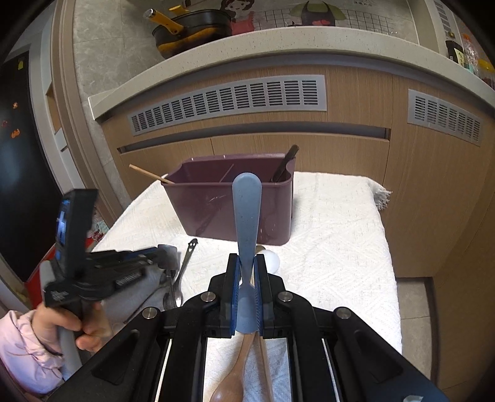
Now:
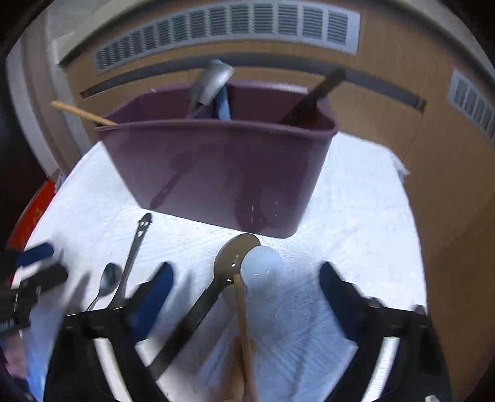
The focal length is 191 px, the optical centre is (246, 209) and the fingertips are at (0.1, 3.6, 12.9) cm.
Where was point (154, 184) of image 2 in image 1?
[198, 220]
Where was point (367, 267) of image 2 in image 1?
[337, 258]
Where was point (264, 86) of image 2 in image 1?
[260, 156]
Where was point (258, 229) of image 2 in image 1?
[265, 242]
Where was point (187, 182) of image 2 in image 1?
[219, 218]
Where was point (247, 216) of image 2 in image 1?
[258, 235]
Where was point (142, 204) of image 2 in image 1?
[190, 233]
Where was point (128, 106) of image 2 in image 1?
[179, 170]
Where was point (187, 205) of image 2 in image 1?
[220, 231]
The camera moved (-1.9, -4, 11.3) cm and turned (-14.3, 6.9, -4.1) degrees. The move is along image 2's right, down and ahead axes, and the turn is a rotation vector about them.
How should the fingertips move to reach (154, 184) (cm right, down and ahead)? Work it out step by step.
In image 1: (198, 220)
Lens distortion: too large to triangulate
Depth by eye ~ 15.0 cm
Right of the camera ~ -7.9 cm
Down from the camera ~ -2.2 cm
Offset = (right, down, depth) - fingertips = (-7.9, -2.2, 15.0) - (0.1, 3.6, 12.9) = (-8.0, -5.8, 2.1) cm
Would the fingertips close on that exact spot? no
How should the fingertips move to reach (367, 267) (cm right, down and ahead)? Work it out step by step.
In image 1: (337, 258)
Lens distortion: too large to triangulate
Depth by eye ~ 14.3 cm
Right of the camera ~ 11.0 cm
Down from the camera ~ 5.2 cm
Offset = (right, down, depth) - fingertips = (11.0, 5.2, 14.3) - (0.1, 3.6, 12.9) = (10.9, 1.6, 1.4) cm
Would the fingertips close on that exact spot? no
